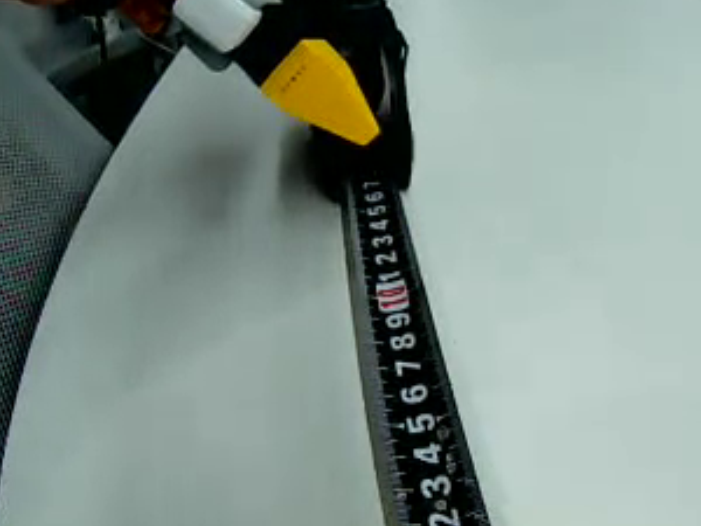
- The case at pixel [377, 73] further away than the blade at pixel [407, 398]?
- yes
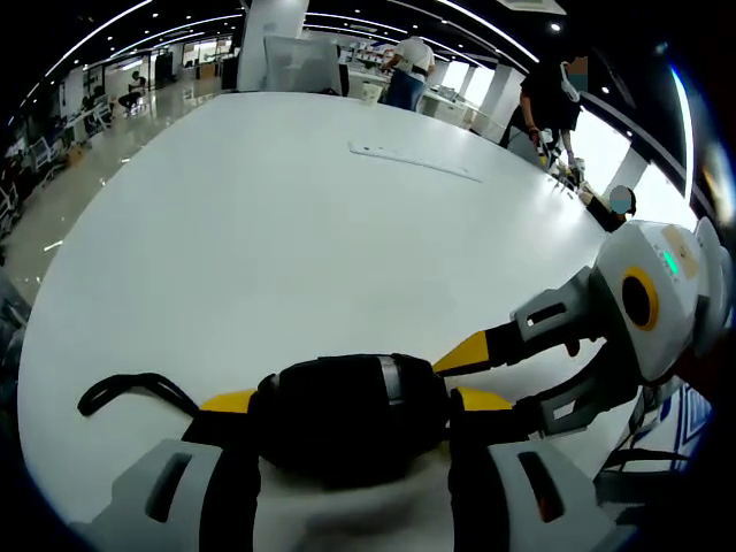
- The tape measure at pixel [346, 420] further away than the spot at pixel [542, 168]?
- no
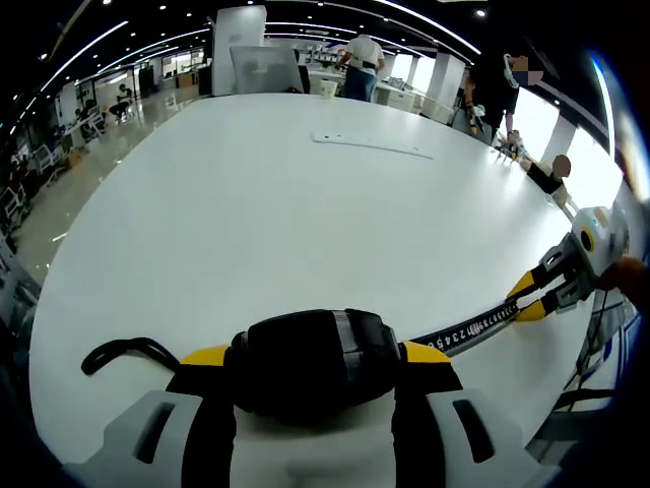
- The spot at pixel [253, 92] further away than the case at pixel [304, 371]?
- yes
